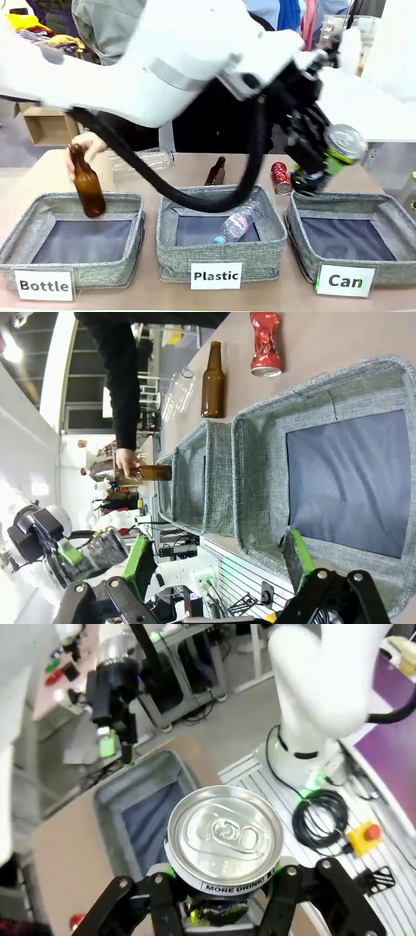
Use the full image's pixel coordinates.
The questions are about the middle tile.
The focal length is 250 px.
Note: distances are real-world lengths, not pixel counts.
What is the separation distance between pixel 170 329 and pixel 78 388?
3125 millimetres

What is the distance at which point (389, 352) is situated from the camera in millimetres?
201

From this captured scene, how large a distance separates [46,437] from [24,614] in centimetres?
313.9

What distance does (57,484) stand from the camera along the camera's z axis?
4466 millimetres

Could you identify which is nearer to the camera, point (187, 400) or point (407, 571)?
point (407, 571)

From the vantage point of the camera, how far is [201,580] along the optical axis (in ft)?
3.147

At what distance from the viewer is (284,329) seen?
36.4 centimetres

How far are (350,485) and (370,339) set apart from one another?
18.4 cm

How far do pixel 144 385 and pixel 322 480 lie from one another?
5.501 meters

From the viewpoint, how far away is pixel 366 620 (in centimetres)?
6.3

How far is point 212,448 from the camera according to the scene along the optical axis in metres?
0.434

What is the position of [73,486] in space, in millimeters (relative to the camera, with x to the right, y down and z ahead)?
(-2954, 394, 4841)

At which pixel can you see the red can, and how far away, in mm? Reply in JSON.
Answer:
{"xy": [265, 334], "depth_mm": 363}

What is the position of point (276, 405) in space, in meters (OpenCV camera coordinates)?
(0.087, -0.079, 0.296)

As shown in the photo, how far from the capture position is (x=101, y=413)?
525.1 cm

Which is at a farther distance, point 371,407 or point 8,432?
point 8,432

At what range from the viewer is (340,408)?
0.885 ft

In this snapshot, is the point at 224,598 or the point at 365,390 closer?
the point at 365,390
